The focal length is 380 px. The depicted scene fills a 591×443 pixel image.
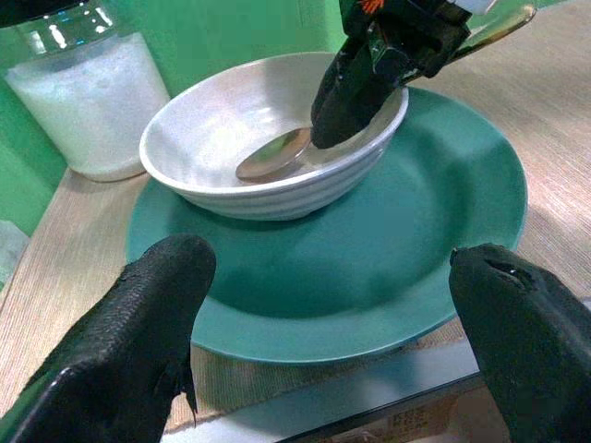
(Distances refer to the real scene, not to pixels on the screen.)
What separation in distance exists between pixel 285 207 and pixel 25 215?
0.213 meters

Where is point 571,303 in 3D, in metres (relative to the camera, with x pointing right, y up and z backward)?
(0.048, -0.014, -0.066)

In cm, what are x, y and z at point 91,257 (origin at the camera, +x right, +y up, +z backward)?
(-14.2, -2.5, -25.8)

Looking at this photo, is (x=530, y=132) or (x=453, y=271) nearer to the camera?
(x=453, y=271)

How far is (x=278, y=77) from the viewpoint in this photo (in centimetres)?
28.3

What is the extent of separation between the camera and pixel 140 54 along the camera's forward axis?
0.990ft

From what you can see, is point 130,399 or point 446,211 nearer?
point 130,399

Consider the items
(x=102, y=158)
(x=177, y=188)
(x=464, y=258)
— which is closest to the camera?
(x=464, y=258)

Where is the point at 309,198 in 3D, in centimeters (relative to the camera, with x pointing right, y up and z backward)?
(0.6, 1.1, -19.4)

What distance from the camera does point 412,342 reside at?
6.84 inches

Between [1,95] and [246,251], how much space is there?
235 mm

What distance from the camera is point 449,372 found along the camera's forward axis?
6.48 inches

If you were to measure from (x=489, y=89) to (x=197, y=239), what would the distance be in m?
0.304

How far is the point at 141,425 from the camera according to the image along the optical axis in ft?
0.214

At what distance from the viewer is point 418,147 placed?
0.250m

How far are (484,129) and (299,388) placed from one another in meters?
0.183

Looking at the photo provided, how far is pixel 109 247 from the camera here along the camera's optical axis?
0.260 m

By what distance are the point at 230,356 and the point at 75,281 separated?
0.505 feet

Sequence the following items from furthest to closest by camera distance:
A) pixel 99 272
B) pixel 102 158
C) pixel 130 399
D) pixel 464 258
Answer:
pixel 102 158 > pixel 99 272 > pixel 464 258 > pixel 130 399

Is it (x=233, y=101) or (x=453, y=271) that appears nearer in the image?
(x=453, y=271)

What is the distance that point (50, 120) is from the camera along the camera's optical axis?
11.54 inches

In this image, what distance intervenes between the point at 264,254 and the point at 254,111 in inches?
4.83

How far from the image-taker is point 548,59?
32.5 centimetres
